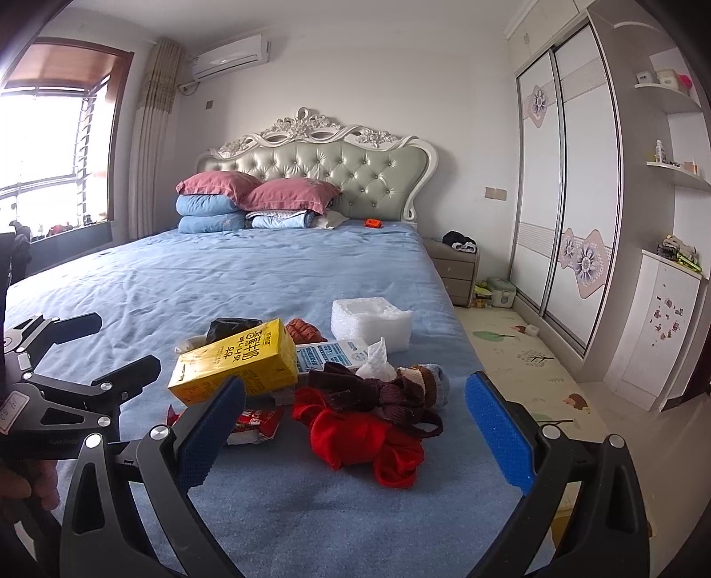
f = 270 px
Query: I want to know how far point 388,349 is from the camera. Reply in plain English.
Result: Approximately 34.9 centimetres.
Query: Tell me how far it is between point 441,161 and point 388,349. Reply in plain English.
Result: 204.4 centimetres
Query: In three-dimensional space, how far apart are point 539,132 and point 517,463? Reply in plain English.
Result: Approximately 225.2 centimetres.
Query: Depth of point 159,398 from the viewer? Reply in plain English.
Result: That's 21.9 centimetres.
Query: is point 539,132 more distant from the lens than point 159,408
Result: Yes.
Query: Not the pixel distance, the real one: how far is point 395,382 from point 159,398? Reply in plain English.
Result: Estimated: 24.0 centimetres.
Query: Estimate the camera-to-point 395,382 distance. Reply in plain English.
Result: It's about 19.0 centimetres away.
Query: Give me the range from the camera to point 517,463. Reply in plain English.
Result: Approximately 6.2 centimetres.
